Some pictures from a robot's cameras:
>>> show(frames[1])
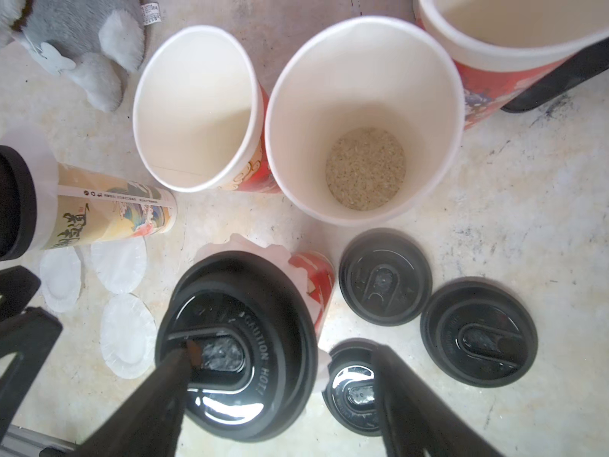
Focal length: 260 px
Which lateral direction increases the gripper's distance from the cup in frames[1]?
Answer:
right
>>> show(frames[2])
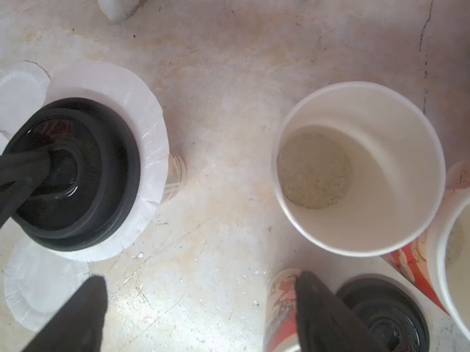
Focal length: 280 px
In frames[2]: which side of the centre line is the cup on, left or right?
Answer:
right
